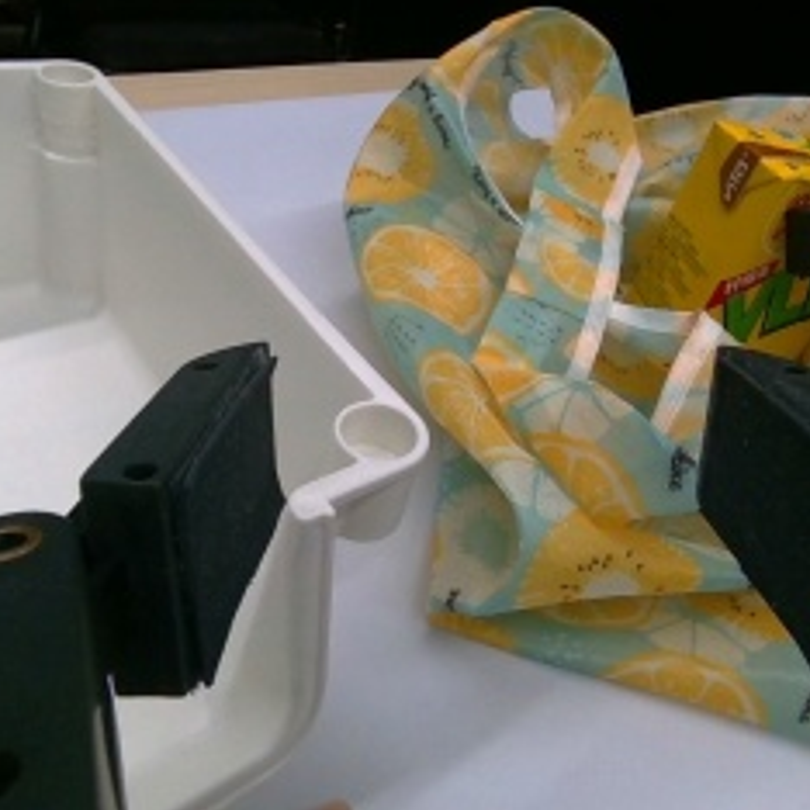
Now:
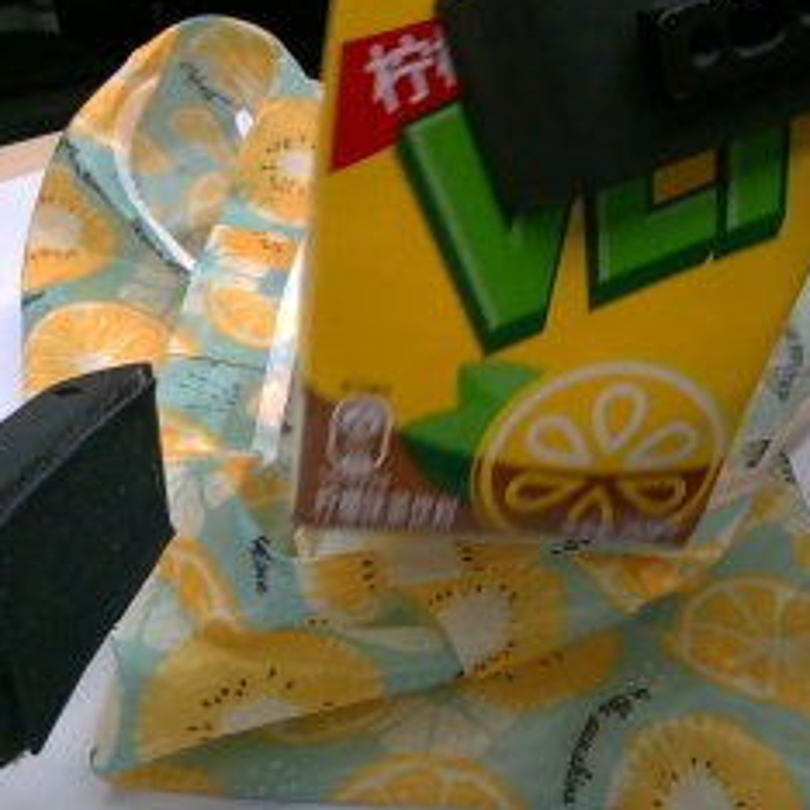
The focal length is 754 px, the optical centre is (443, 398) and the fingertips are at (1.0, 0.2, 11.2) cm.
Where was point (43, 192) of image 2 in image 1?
[381, 120]
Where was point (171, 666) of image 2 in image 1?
[557, 533]
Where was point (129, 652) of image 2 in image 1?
[527, 516]
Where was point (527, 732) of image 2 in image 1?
[779, 655]
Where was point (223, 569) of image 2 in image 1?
[627, 467]
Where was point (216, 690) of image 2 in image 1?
[589, 559]
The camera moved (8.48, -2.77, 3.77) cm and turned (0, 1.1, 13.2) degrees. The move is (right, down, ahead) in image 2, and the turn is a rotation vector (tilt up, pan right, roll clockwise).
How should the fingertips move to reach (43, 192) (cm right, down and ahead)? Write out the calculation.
Same point in image 1: (381, 120)
Lens distortion: small
With the camera's turn undone = (381, 120) rotated by (0, -1.1, -13.2) degrees = (304, 143)
Disparity in x = 304 − 43 = 261 px
Pixels from centre = 304 − 443 = -139 px
Depth = (focal length × move right − pixels from centre × move ahead) ÷ disparity = (754 × 8.48 − (-139) × 3.77) ÷ 261 = (6393.92 − (-524.03)) ÷ 261 = 6917.95 ÷ 261 = 26.5 cm
Right of the camera ≈ -14.2 cm
Down from the camera ≈ -7.3 cm
From the fingertips = (right, down, depth) − fingertips = (-14.2, -7.3, 26.5) − (1.0, 0.2, 11.2) = (-15.2, -7.5, 15.3) cm
Would closing now pinch that exact spot? no
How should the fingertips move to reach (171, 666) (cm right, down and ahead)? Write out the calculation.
Same point in image 1: (557, 533)
Lens distortion: small
With the camera's turn undone = (557, 533) rotated by (0, -1.1, -13.2) degrees = (570, 505)
Disparity in x = 570 − 171 = 399 px
Pixels from centre = 570 − 443 = 127 px
Depth = (focal length × move right − pixels from centre × move ahead) ÷ disparity = (754 × 8.48 − 127 × 3.77) ÷ 399 = (6393.92 − 478.79) ÷ 399 = 5915.13 ÷ 399 = 14.8 cm
Right of the camera = (x − centre x) × depth ÷ focal length = (171 − 443) × 14.8 ÷ 754 = -5.3 cm
Down from the camera = (y − centre y) × depth ÷ focal length = (666 − 398) × 14.8 ÷ 754 = 5.3 cm
From the fingertips = (right, down, depth) − fingertips = (-5.3, 5.3, 14.8) − (1.0, 0.2, 11.2) = (-6.3, 5.1, 3.6) cm
Would closing now pinch that exact spot? no
